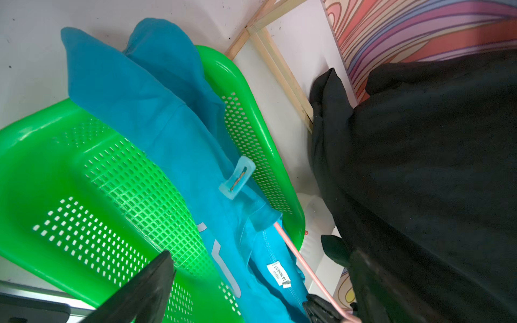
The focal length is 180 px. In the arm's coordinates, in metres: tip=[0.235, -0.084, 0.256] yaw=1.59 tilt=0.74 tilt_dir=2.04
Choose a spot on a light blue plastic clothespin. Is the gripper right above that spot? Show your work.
Light blue plastic clothespin: pixel (237, 181)
Going straight down, the gripper lands at: (159, 172)
Error right in the image ≈ 0.036 m
Error up in the image ≈ 0.016 m (measured in the arm's xy plane; from this camera angle, the point appears below the landing spot)
Image right, in the arm's axes = (cos(yaw), sin(yaw)) = (cos(1.59), sin(1.59)) = (-0.019, 1.000)
Image up, in the arm's axes = (-sin(yaw), cos(yaw)) = (-1.000, -0.019)
Move = error right · image right + error up · image up = 0.036 · (-0.019, 1.000) + 0.016 · (-1.000, -0.019) = (-0.017, 0.036) m
New position = tip + move = (0.235, -0.084) + (-0.017, 0.036) = (0.218, -0.048) m
Distance to move = √((-0.017)² + 0.036²) = 0.040 m
Lined up (within 0.02 m)? 0.040 ≥ 0.02, so no
